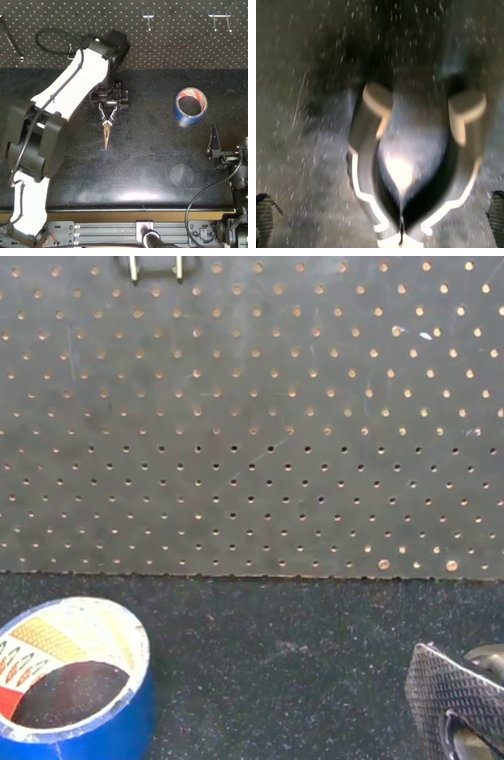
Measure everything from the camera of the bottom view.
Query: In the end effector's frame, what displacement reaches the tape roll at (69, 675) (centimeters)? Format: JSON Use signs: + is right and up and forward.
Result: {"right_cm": -8.3, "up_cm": -14.9, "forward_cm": 12.7}
